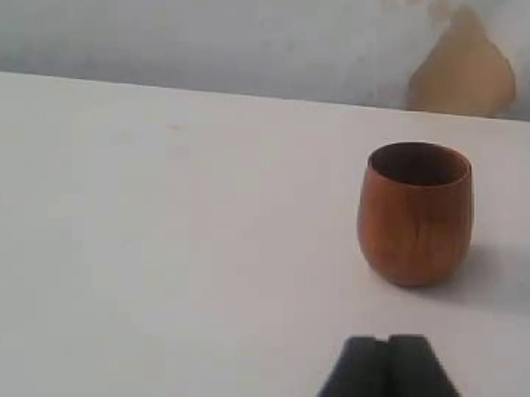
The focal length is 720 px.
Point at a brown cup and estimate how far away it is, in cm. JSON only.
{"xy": [416, 195], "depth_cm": 42.0}
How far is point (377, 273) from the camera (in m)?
0.472
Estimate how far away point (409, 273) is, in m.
0.445
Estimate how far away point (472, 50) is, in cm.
72.7
